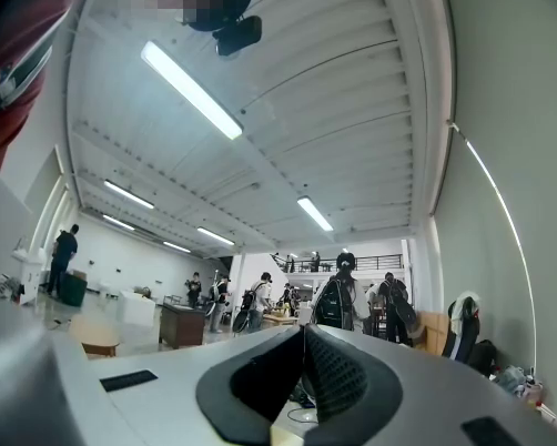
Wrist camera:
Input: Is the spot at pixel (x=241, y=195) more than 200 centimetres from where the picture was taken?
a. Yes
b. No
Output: a
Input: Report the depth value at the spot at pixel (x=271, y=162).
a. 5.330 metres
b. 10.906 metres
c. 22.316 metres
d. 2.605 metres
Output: d
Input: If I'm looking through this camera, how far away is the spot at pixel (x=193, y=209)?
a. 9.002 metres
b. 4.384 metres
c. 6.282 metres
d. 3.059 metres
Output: b
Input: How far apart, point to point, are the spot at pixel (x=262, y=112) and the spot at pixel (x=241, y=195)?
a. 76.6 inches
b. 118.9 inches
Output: a
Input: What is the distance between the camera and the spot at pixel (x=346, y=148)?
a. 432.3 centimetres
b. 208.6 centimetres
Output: b
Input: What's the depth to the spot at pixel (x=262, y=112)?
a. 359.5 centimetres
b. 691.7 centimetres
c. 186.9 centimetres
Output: c
